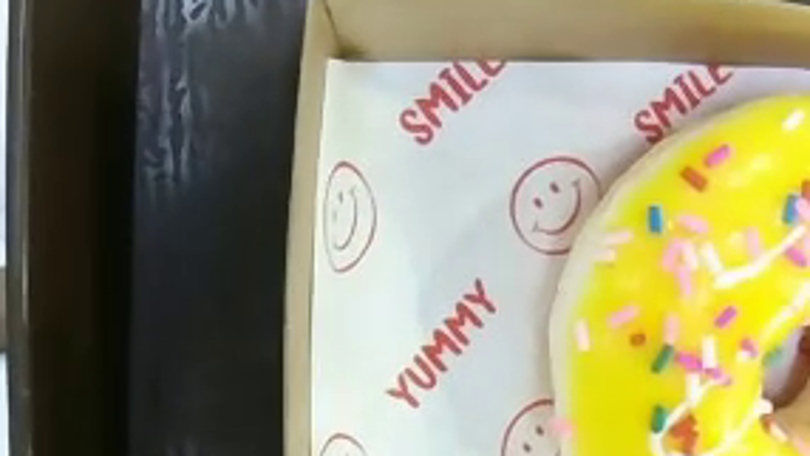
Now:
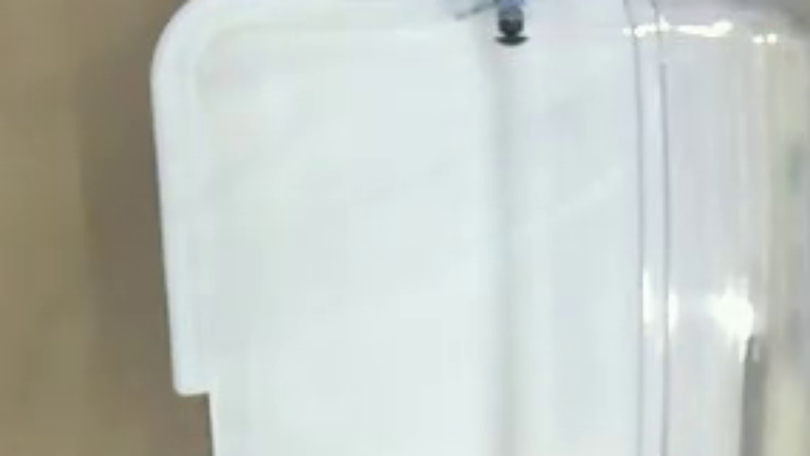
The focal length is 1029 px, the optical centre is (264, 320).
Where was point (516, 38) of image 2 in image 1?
out of view
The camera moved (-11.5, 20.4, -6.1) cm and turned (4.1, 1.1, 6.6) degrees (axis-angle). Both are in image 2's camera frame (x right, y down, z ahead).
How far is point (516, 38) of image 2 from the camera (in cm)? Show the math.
In image 1: out of view, so can't triangulate
Depth by eye ≈ 42.3 cm
